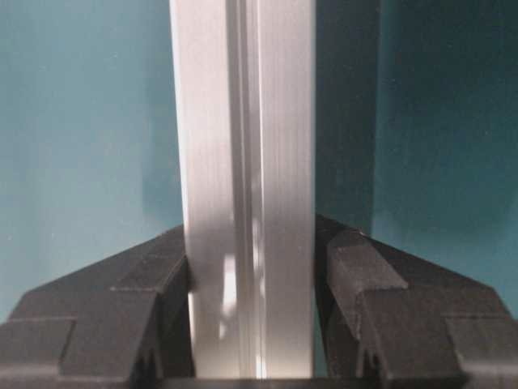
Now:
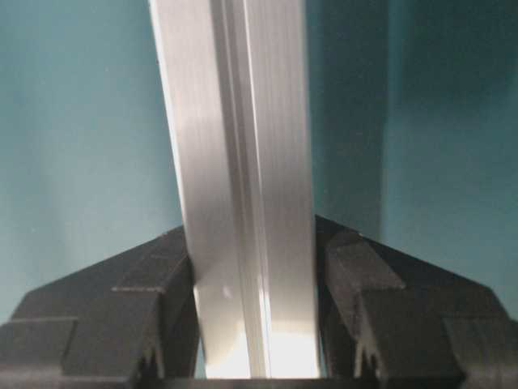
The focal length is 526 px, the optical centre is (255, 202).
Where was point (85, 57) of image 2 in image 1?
[89, 28]
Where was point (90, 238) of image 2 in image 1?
[72, 241]
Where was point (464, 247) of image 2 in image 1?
[506, 283]
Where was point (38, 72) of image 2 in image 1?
[36, 41]
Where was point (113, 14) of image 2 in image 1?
out of view
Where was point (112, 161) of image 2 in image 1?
[106, 150]
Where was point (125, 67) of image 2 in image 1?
[132, 42]
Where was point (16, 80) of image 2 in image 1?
[11, 49]
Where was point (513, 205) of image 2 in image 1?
out of view
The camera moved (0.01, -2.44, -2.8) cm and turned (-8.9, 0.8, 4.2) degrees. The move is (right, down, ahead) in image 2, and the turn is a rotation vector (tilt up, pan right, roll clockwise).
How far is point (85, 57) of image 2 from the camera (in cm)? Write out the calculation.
In image 1: (89, 28)
Lens distortion: small
Corrected for the turn = (89, 28) rotated by (8.9, -0.8, -4.2) degrees = (53, -55)
Disparity in y = -55 - 57 = -112 px
Pixels from centre = -55 - 202 = -257 px
Depth = (focal length * move down - pixels from centre * move ahead) / disparity = (526 * (-2.44) - (-257) * (-2.8)) / (-112) = (-1283.44 - 719.6) / (-112) = -2003.04 / (-112) = 17.9 cm
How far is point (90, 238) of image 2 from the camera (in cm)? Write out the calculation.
In image 1: (72, 241)
Lens distortion: small
Corrected for the turn = (72, 241) rotated by (8.9, -0.8, -4.2) degrees = (64, 173)
Disparity in y = 173 - 238 = -65 px
Pixels from centre = 173 - 202 = -29 px
Depth = (focal length * move down - pixels from centre * move ahead) / disparity = (526 * (-2.44) - (-29) * (-2.8)) / (-65) = (-1283.44 - 81.2) / (-65) = -1364.64 / (-65) = 21.0 cm
